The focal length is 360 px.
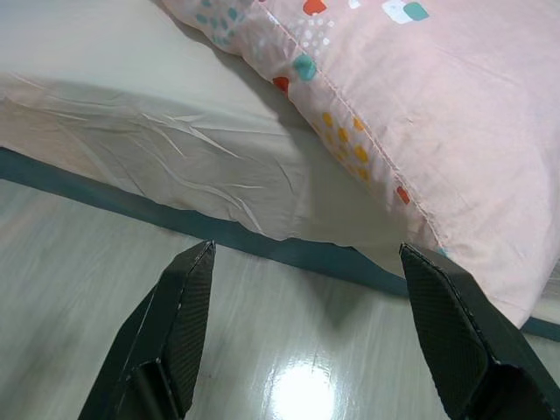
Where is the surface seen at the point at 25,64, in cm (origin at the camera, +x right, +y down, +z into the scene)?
(-41.1, -22.6, 56.7)

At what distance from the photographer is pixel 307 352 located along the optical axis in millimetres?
733

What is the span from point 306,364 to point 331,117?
550 millimetres

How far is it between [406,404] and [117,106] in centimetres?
73.8

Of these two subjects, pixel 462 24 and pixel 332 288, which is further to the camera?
pixel 332 288

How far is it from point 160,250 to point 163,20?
0.499m

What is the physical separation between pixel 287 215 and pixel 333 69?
263 mm

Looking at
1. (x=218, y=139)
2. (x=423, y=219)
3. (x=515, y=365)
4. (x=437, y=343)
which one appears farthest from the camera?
(x=218, y=139)

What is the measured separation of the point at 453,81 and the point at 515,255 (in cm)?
17.0

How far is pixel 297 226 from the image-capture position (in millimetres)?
578

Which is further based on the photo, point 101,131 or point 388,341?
point 388,341

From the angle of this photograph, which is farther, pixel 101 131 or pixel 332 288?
pixel 332 288

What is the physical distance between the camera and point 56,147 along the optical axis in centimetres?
65.4

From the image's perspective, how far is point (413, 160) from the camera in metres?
0.320

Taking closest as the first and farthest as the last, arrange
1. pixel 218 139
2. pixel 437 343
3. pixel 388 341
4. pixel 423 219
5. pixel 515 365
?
pixel 515 365, pixel 437 343, pixel 423 219, pixel 218 139, pixel 388 341

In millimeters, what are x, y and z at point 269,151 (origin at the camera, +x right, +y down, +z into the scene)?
(-16, -72, 475)

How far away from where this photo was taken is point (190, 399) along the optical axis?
0.273ft

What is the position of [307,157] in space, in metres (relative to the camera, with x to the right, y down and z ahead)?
(0.034, -0.062, 0.466)

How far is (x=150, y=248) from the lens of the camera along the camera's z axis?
0.853m

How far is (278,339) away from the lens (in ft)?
2.445

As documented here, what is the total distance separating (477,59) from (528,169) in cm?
12.4

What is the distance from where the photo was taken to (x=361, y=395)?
2.278 ft

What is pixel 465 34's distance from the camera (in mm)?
370
